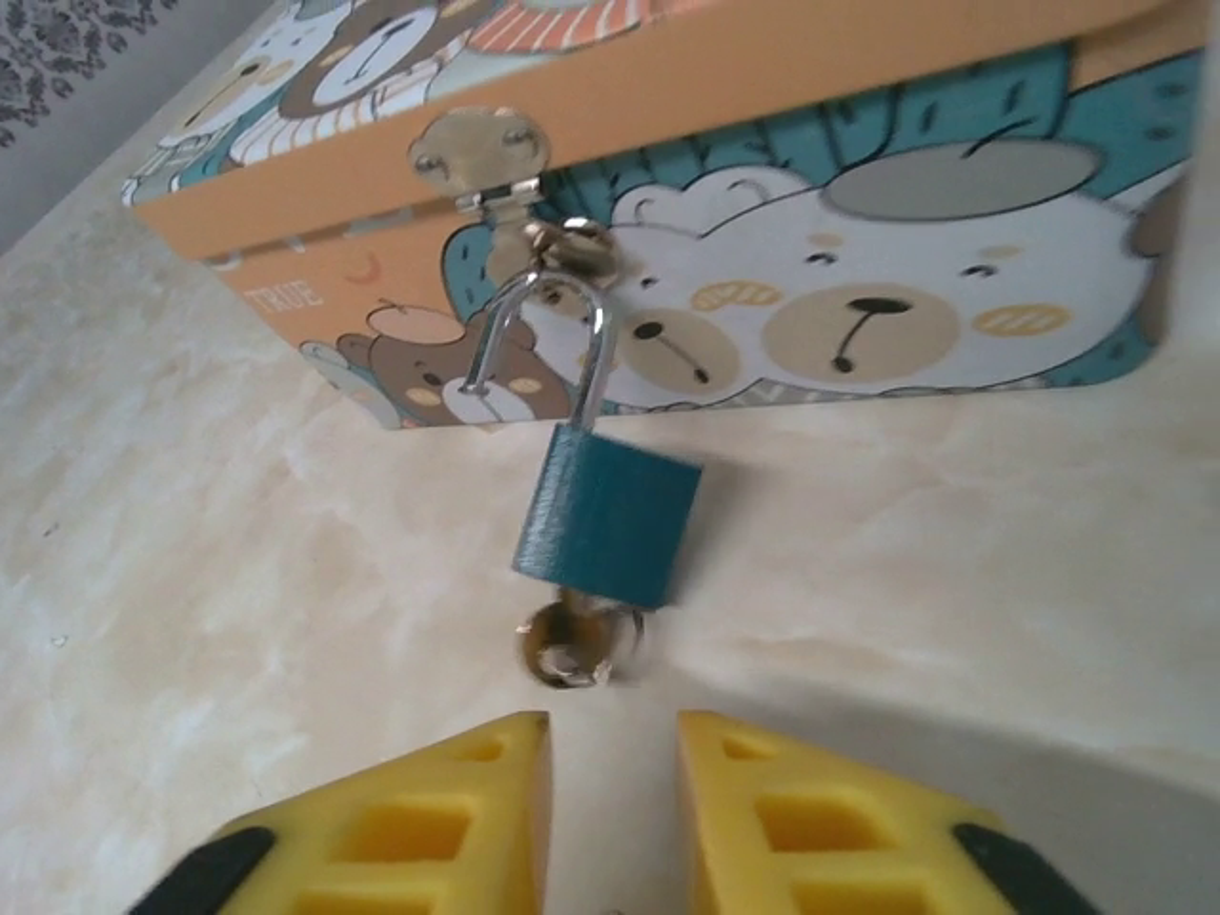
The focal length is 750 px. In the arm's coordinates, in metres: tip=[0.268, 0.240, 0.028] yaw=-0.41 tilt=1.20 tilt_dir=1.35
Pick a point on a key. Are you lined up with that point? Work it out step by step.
Key: at (572, 643)
Where the gripper would land if it went straight down: (671, 790)
Gap right in the image ~ -0.012 m
Gap up in the image ~ 0.022 m
Image right, in the arm's axes = (cos(yaw), sin(yaw)) = (cos(-0.41), sin(-0.41)) = (0.917, -0.399)
Image up, in the arm's axes = (-sin(yaw), cos(yaw)) = (0.399, 0.917)
Move = gap right * image right + gap up * image up = -0.012 * (0.917, -0.399) + 0.022 * (0.399, 0.917) = (-0.002, 0.025) m
Target = tip + move = (0.268, 0.240) + (-0.002, 0.025) = (0.266, 0.265) m
Length of the move = sqrt((-0.002)**2 + 0.025**2) = 0.025 m
Lined up (within 0.02 m)? 0.025 >= 0.02, so no
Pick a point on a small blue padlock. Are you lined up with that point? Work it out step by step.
Small blue padlock: at (607, 519)
Where the gripper would land if it went straight down: (671, 790)
Gap right in the image ~ 0.000 m
Gap up in the image ~ 0.035 m
Image right, in the arm's axes = (cos(yaw), sin(yaw)) = (cos(-0.41), sin(-0.41)) = (0.917, -0.399)
Image up, in the arm's axes = (-sin(yaw), cos(yaw)) = (0.399, 0.917)
Move = gap right * image right + gap up * image up = 0.000 * (0.917, -0.399) + 0.035 * (0.399, 0.917) = (0.014, 0.032) m
Target = tip + move = (0.268, 0.240) + (0.014, 0.032) = (0.282, 0.272) m
Length of the move = sqrt(0.014**2 + 0.032**2) = 0.035 m
Lined up (within 0.02 m)? 0.035 >= 0.02, so no
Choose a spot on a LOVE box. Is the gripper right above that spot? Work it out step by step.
LOVE box: at (896, 286)
Where the gripper would land if it went straight down: (671, 790)
Gap right in the image ~ 0.050 m
Gap up in the image ~ 0.056 m
Image right, in the arm's axes = (cos(yaw), sin(yaw)) = (cos(-0.41), sin(-0.41)) = (0.917, -0.399)
Image up, in the arm's axes = (-sin(yaw), cos(yaw)) = (0.399, 0.917)
Move = gap right * image right + gap up * image up = 0.050 * (0.917, -0.399) + 0.056 * (0.399, 0.917) = (0.068, 0.031) m
Target = tip + move = (0.268, 0.240) + (0.068, 0.031) = (0.336, 0.271) m
Length of the move = sqrt(0.068**2 + 0.031**2) = 0.075 m
Lined up (within 0.02 m)? 0.075 >= 0.02, so no
